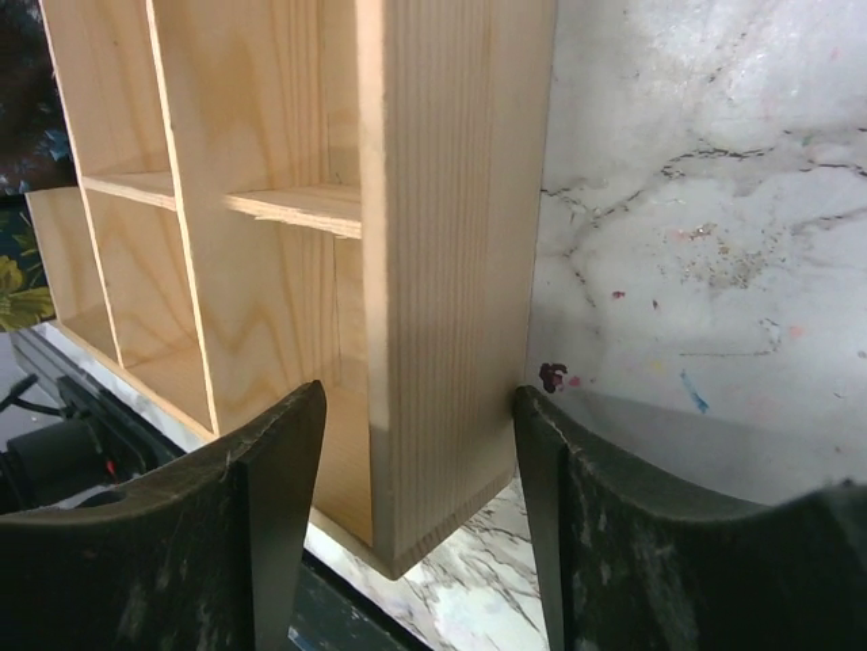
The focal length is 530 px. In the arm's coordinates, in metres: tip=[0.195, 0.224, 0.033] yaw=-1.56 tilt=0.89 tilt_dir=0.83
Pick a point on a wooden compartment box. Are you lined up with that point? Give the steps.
Wooden compartment box: at (312, 172)
Going straight down, the gripper lands at: (465, 376)
Offset right in the picture: about -0.037 m
Offset up in the picture: about 0.061 m
Picture right, in the arm's axes = (cos(yaw), sin(yaw)) = (cos(-1.56), sin(-1.56)) = (0.011, -1.000)
Picture up, in the arm's axes = (-sin(yaw), cos(yaw)) = (1.000, 0.011)
Move = offset right * picture right + offset up * picture up = -0.037 * (0.011, -1.000) + 0.061 * (1.000, 0.011) = (0.061, 0.038) m
Goal = tip + move = (0.195, 0.224) + (0.061, 0.038) = (0.256, 0.262) m
Distance to move = sqrt(0.061^2 + 0.038^2) = 0.072 m
Lined up (within 0.02 m)? 0.072 >= 0.02, so no
